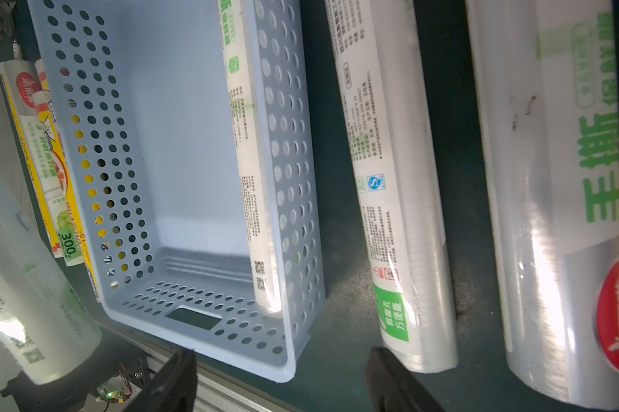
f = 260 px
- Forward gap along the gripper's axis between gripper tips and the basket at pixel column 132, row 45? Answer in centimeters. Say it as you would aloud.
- Twenty-nine centimetres
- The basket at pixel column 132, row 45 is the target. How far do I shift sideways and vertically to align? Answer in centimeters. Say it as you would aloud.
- Left: seventeen centimetres; up: twelve centimetres
